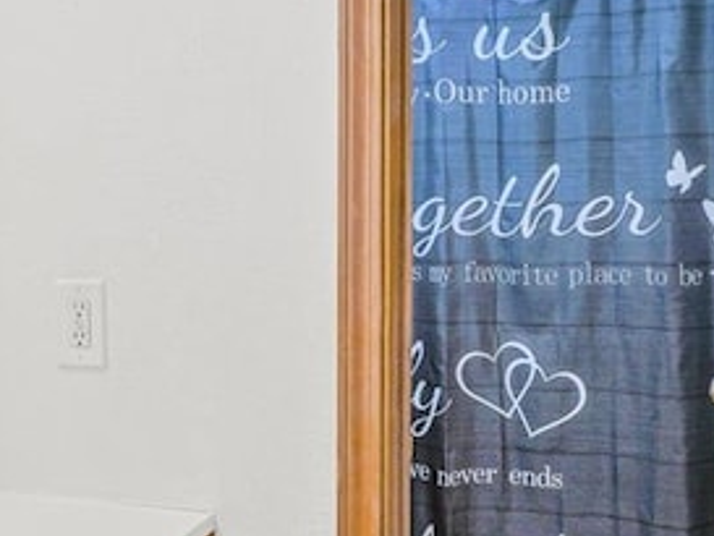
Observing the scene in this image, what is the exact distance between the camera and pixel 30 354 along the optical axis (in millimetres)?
1423

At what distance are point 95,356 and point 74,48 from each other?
1.45ft

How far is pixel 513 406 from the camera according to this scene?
2690 millimetres

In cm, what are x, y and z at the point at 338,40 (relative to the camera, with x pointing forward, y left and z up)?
(125, 2, 30)

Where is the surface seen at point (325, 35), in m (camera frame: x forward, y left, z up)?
(1.26, 0.04, 0.31)

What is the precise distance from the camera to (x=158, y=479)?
137 cm

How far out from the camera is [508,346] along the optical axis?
269 centimetres

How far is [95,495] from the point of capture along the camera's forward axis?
1397mm

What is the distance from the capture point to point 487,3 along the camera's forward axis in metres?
2.64

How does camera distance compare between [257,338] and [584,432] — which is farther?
[584,432]

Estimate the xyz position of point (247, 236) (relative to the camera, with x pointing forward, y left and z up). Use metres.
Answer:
(1.32, 0.15, 0.04)

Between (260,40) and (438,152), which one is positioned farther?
(438,152)

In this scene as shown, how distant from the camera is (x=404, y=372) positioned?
1299mm

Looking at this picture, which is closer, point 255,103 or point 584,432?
point 255,103

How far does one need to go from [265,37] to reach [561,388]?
1656 mm

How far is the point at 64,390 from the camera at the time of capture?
1.41m

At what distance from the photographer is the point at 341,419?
4.19 ft

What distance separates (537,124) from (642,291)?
21.1 inches

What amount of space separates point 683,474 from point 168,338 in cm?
172

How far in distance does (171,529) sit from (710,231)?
1.77m

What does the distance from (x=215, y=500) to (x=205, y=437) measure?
86mm
